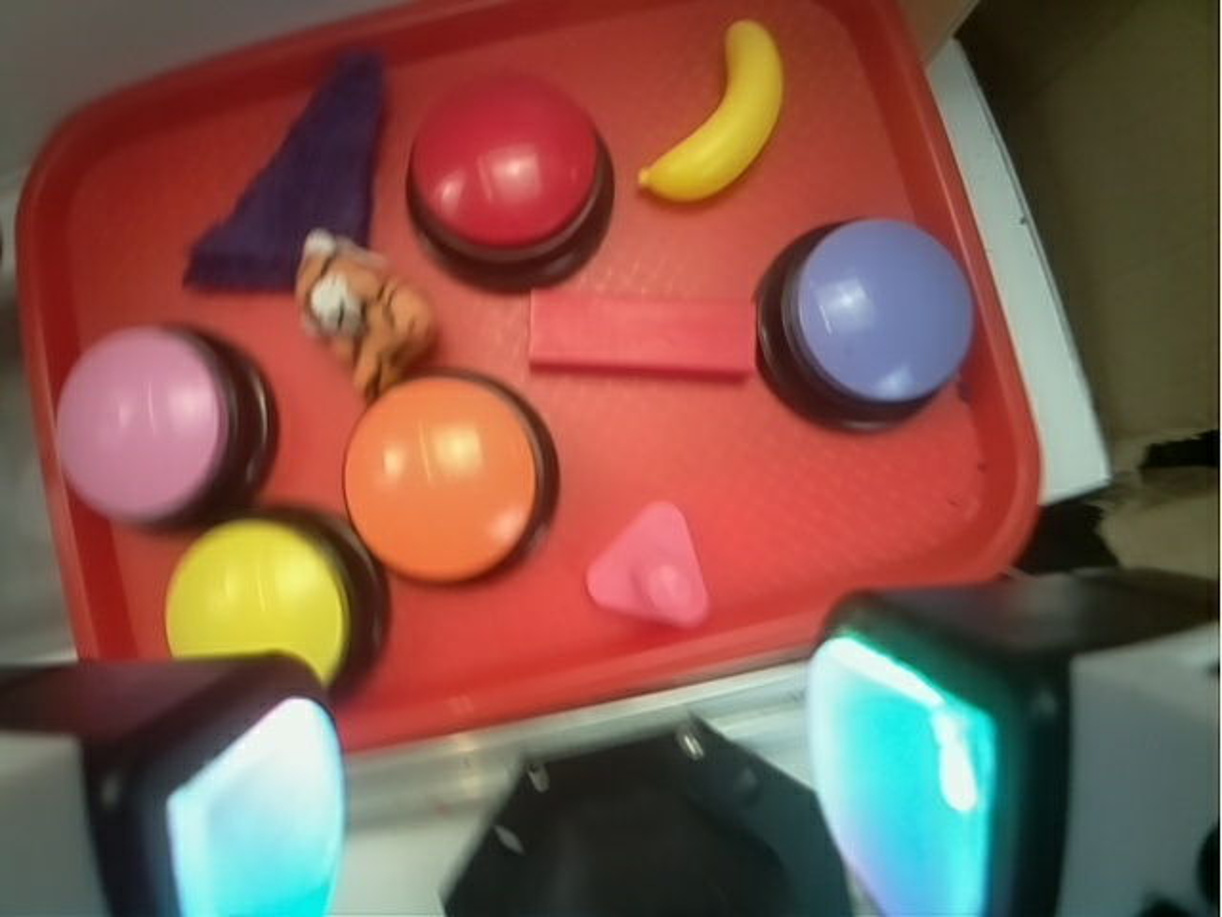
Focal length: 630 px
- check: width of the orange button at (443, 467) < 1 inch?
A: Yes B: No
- B
